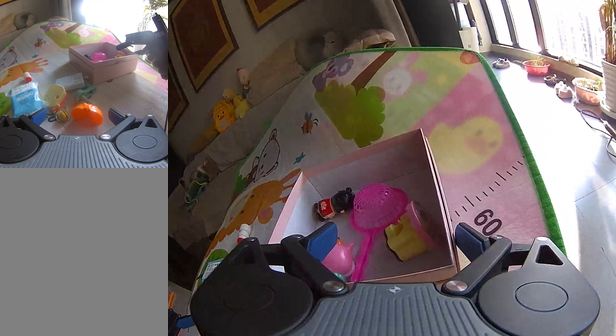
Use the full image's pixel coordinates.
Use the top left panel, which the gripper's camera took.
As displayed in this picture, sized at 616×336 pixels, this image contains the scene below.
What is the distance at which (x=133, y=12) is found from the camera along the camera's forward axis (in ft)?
5.102

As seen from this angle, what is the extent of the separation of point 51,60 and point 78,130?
1.185 feet

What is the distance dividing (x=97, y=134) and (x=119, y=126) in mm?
100

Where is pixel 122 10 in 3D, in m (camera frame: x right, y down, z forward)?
(1.049, -1.907, 1.818)

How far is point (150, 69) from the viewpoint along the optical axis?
34.3 centimetres

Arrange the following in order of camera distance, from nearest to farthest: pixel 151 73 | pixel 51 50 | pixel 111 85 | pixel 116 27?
pixel 111 85 < pixel 151 73 < pixel 51 50 < pixel 116 27

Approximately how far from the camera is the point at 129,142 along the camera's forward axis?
0.169 feet

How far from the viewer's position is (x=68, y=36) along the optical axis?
0.558 metres

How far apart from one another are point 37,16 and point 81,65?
52.23 inches

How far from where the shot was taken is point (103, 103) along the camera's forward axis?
0.725ft

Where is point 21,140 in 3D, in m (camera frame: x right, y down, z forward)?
(-0.042, 0.038, 0.047)

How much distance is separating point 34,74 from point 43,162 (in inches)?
13.55

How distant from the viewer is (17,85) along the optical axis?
27.5 centimetres

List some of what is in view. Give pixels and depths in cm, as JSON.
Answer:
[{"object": "play mat", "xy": [128, 93], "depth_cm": 24.7}, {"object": "yellow cheese-shaped toy", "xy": [55, 94], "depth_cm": 20.6}, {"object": "green clip", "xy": [85, 93], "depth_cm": 23.5}, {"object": "pink box", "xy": [109, 69], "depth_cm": 27.1}, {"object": "blue packet", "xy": [24, 99], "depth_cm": 16.6}, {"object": "white plug block", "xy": [70, 81], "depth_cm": 26.1}]

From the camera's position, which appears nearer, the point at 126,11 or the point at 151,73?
the point at 151,73

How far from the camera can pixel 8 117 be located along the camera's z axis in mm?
70

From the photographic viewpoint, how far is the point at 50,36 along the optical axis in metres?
0.551

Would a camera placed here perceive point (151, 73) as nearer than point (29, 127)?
No
